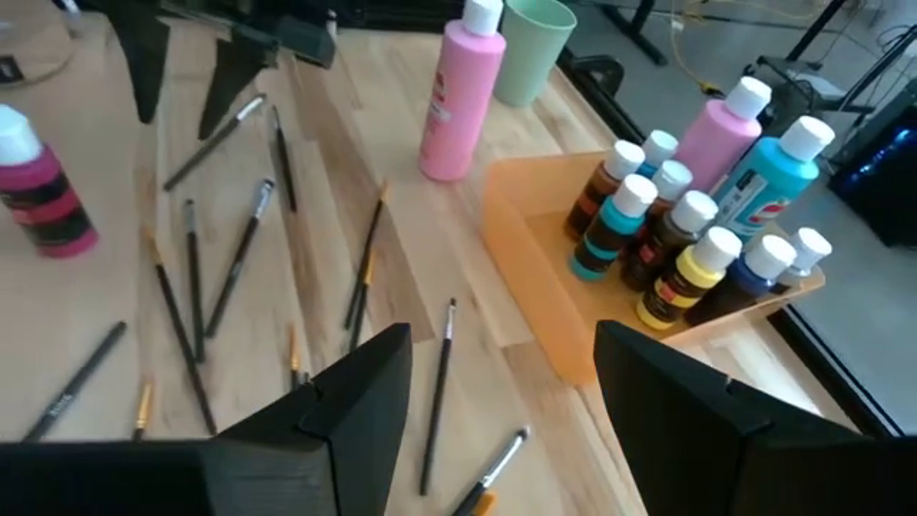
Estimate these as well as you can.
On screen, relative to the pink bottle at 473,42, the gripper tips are lower.
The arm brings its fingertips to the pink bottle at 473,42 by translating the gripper 0.7 centimeters left, 8.6 centimeters up and 28.9 centimeters forward.
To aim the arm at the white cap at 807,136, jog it 23.7 centimeters right and 2.1 centimeters up.
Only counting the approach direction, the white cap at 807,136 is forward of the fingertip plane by 24.9 centimeters.
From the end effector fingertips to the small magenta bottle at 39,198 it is 31.2 centimeters.
